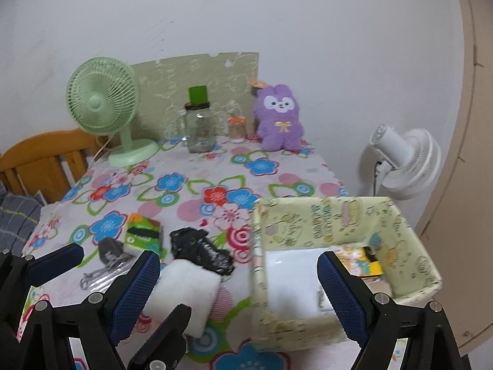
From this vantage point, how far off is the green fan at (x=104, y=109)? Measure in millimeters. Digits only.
424
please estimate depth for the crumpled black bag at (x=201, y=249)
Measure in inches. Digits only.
11.1
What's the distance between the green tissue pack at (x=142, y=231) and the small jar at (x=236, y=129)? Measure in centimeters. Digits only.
43.5
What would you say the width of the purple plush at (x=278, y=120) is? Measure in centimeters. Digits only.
12.6
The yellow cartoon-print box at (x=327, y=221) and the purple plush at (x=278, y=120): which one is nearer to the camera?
yellow cartoon-print box
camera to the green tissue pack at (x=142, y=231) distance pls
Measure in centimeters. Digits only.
30.0
